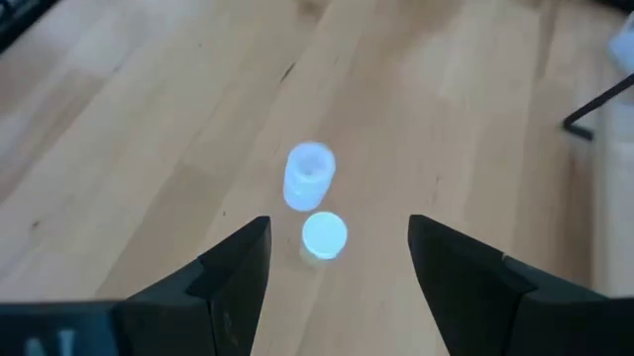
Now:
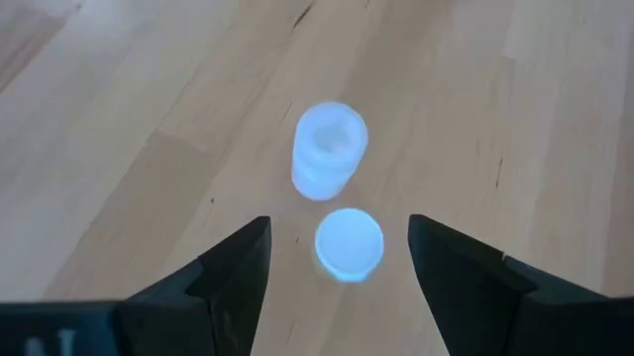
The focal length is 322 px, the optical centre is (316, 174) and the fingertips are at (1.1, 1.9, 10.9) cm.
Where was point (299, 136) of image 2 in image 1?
[289, 166]
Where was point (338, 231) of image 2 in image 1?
[317, 227]
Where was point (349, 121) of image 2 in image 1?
[324, 155]
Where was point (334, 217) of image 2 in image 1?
[314, 218]
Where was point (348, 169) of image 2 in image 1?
[323, 187]
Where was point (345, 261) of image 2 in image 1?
[321, 246]
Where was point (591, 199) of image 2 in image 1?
[504, 202]
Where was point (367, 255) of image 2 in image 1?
[335, 241]
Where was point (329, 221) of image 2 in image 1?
[311, 220]
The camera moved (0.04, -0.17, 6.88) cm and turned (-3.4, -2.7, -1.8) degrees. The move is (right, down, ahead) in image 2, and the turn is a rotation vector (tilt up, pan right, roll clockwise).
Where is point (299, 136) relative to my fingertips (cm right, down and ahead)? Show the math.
Match in image 1: (289, 166)
Lens distortion: small
Without the rotation = (289, 166) rotated by (3.4, 2.7, 1.8) degrees = (305, 146)
Disparity in y = 146 - 136 = 10 px
Pixels from centre = 146 - 174 = -28 px
Depth = (focal length * move down - pixels from centre * move ahead) / disparity = (322 * (-0.17) - (-28) * 6.88) / 10 = (-54.74 - (-192.64)) / 10 = 137.9 / 10 = 13.8 cm
Right of the camera = (x - centre x) * depth / focal length = (299 - 316) * 13.8 / 322 = -0.7 cm
Down from the camera = (y - centre y) * depth / focal length = (136 - 174) * 13.8 / 322 = -1.6 cm
Offset = (right, down, depth) - fingertips = (-0.7, -1.6, 13.8) - (1.1, 1.9, 10.9) = (-1.8, -3.5, 2.9) cm
Would the fingertips close on that exact spot? no
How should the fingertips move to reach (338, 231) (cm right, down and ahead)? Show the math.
Match in image 1: (317, 227)
Lens distortion: small
Without the rotation = (317, 227) rotated by (3.4, 2.7, 1.8) degrees = (331, 208)
Disparity in y = 208 - 231 = -23 px
Pixels from centre = 208 - 174 = 34 px
Depth = (focal length * move down - pixels from centre * move ahead) / disparity = (322 * (-0.17) - 34 * 6.88) / (-23) = (-54.74 - 233.92) / (-23) = -288.66 / (-23) = 12.6 cm
Right of the camera = (x - centre x) * depth / focal length = (338 - 316) * 12.6 / 322 = 0.9 cm
Down from the camera = (y - centre y) * depth / focal length = (231 - 174) * 12.6 / 322 = 2.2 cm
Offset = (right, down, depth) - fingertips = (0.9, 2.2, 12.6) - (1.1, 1.9, 10.9) = (-0.2, 0.3, 1.7) cm
Would the fingertips close on that exact spot? maybe
